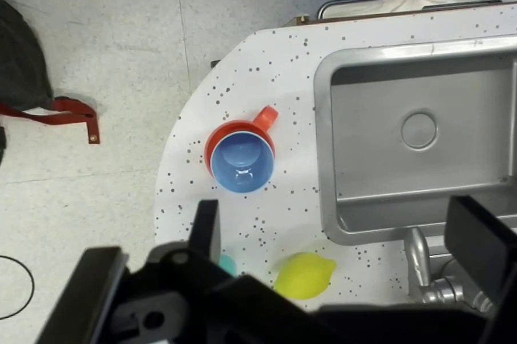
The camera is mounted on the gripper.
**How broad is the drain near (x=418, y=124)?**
3.8cm

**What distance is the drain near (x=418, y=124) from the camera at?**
44.5cm

